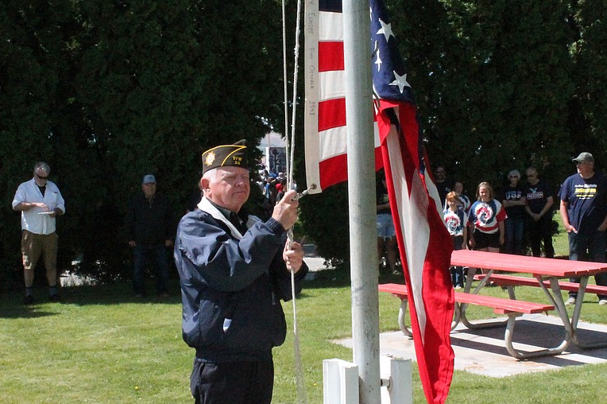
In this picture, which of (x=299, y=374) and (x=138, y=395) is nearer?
(x=299, y=374)

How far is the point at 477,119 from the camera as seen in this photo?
17071mm

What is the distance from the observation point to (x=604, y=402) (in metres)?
7.02

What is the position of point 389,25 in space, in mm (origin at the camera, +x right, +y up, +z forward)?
(390, 796, 4183)

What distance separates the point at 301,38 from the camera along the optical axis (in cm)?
1565

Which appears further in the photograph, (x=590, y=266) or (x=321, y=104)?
(x=590, y=266)

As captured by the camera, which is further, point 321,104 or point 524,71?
point 524,71

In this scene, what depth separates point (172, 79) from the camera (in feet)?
48.4

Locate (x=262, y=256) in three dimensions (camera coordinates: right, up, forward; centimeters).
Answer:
(-17, -23, 393)

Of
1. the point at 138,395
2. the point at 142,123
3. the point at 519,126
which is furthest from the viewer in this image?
the point at 519,126

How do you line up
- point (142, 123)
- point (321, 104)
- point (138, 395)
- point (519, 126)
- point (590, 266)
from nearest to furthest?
point (321, 104) < point (138, 395) < point (590, 266) < point (142, 123) < point (519, 126)

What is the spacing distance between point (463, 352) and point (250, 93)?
291 inches

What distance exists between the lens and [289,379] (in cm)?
795

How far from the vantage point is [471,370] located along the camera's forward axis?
331 inches

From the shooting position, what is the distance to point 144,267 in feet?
45.2

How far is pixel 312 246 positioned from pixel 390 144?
59.1ft

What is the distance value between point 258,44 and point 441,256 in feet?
38.9

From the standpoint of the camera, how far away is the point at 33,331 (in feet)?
34.9

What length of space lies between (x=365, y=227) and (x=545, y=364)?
5.53 metres

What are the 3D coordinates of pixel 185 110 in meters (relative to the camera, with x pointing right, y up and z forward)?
(-1.86, 1.43, 14.66)

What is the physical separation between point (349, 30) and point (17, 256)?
11544 mm

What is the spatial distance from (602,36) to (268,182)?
7.08 metres

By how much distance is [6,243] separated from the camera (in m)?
14.1
